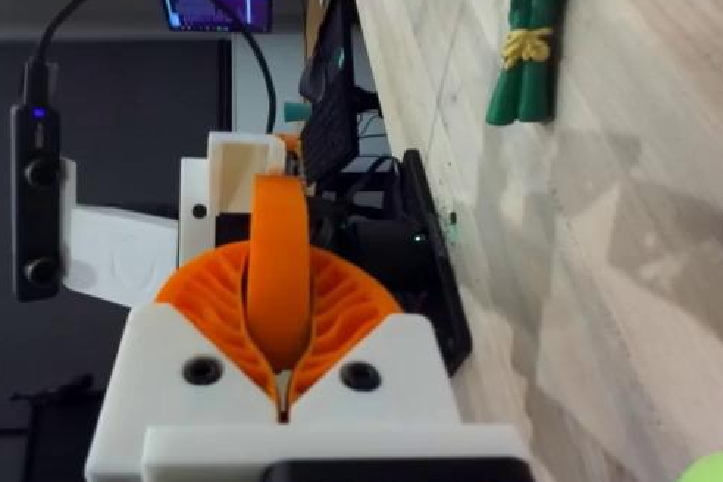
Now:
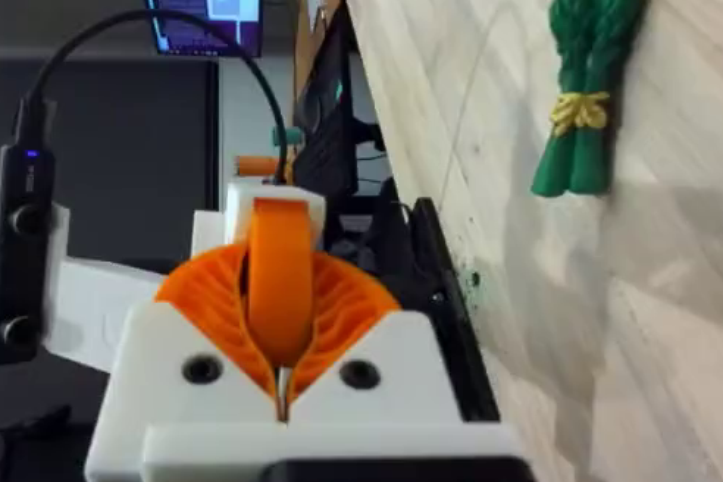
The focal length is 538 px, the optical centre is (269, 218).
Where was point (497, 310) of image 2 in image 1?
[470, 244]
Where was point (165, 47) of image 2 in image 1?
[176, 24]
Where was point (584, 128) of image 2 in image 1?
[529, 61]
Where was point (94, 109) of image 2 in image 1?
[109, 88]
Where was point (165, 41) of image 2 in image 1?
[176, 18]
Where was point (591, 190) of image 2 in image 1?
[537, 118]
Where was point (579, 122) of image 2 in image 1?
[525, 56]
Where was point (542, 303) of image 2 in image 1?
[504, 230]
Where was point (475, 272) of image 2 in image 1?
[452, 212]
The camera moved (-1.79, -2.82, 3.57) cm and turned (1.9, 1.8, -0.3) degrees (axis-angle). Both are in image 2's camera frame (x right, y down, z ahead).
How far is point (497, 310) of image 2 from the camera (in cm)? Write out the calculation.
In image 1: (470, 244)
Lens distortion: small
Corrected for the turn = (470, 244) rotated by (-1.9, -1.8, 0.3) degrees = (451, 263)
Parallax in y = 263 - 310 = -47 px
Pixels from centre = 263 - 218 = 45 px
Depth = (focal length · move down - pixels from centre · move ahead) / parallax = (538 · (-2.82) - 45 · 3.57) / (-47) = (-1517.16 - 160.65) / (-47) = -1677.81 / (-47) = 35.7 cm
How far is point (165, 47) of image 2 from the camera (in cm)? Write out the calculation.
In image 1: (176, 24)
Lens distortion: small
Corrected for the turn = (176, 24) rotated by (-1.9, -1.8, 0.3) degrees = (161, 42)
Parallax in y = 42 - 47 = -5 px, too small to triangulate
Estimated depth ≈ 161.8 cm
